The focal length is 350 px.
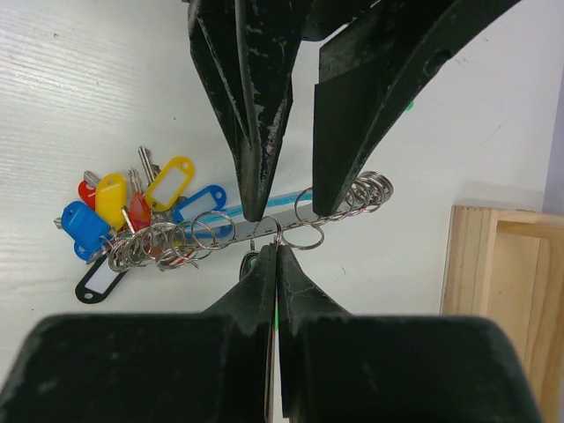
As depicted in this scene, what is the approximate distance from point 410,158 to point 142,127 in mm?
287

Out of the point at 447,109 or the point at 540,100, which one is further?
the point at 540,100

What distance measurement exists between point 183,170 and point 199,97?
61 millimetres

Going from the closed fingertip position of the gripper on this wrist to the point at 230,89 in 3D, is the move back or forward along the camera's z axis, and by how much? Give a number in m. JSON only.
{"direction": "back", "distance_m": 0.027}

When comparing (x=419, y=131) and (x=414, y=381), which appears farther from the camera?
(x=419, y=131)

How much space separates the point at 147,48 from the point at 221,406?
28.0 cm

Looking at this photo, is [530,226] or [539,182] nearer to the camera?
[530,226]

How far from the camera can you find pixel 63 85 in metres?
0.233

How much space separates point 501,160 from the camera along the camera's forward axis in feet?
1.576

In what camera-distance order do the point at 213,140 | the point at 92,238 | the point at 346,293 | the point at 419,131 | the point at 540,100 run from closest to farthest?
the point at 92,238 → the point at 213,140 → the point at 346,293 → the point at 419,131 → the point at 540,100

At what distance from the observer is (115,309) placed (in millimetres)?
260

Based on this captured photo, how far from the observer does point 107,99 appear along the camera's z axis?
246 mm

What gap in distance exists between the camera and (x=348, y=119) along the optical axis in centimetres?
13.0

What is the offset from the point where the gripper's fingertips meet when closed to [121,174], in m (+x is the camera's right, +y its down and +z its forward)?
(-0.118, -0.045, 0.105)

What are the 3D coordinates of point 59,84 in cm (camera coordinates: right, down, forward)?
(-15.1, -8.7, 23.2)

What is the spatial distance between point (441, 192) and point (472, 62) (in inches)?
6.77

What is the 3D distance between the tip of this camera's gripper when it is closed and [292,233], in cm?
18.0

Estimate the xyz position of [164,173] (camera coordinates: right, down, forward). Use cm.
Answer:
(-9.1, -3.0, 26.5)

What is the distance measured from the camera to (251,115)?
105mm

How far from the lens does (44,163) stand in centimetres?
23.2

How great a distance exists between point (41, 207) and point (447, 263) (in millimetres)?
433

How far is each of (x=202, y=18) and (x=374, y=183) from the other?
0.118 meters

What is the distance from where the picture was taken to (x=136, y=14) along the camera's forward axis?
0.821 ft

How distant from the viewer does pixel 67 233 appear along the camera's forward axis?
0.745ft

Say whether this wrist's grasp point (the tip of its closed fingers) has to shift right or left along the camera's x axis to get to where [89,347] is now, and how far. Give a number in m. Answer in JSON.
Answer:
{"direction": "left", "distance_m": 0.016}

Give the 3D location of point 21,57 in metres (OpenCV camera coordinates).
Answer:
(-0.169, -0.101, 0.221)

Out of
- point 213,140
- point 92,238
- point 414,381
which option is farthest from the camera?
point 213,140
